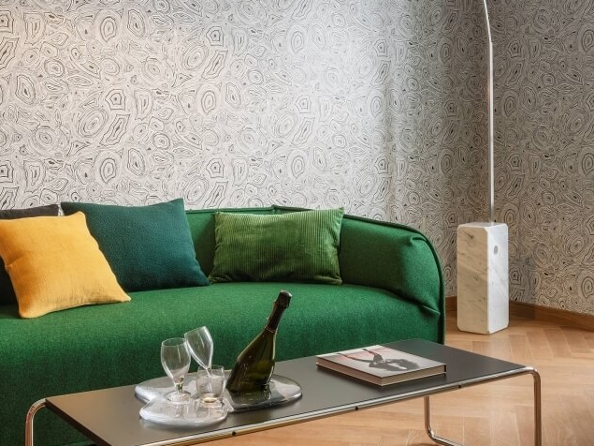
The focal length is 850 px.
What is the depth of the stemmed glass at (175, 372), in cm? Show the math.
Opposite edges: (174, 338), (179, 402)
Physical span ≈ 16.0 cm
Span in pixels = sqrt((179 - 174)^2 + (402 - 338)^2) = 64 px
Distance from the camera = focal length * physical span / span in pixels = 850 * 16.0 / 64 = 212.5 cm
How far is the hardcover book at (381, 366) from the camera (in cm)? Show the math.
Opposite edges: (316, 357), (445, 371)
Physical span ≈ 37.1 cm
Span in pixels = sqrt((445 - 316)^2 + (371 - 357)^2) = 130 px
Distance from the camera = focal length * physical span / span in pixels = 850 * 37.1 / 130 = 242.6 cm
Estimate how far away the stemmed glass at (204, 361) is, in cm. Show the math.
Opposite edges: (197, 327), (216, 404)
Physical span ≈ 20.0 cm
Span in pixels = sqrt((216 - 197)^2 + (404 - 327)^2) = 79 px
Distance from the camera = focal length * physical span / span in pixels = 850 * 20.0 / 79 = 215.2 cm
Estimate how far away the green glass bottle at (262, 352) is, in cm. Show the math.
Opposite edges: (280, 291), (254, 402)
Physical span ≈ 29.2 cm
Span in pixels = sqrt((280 - 254)^2 + (402 - 291)^2) = 114 px
Distance from the camera = focal length * physical span / span in pixels = 850 * 29.2 / 114 = 217.7 cm
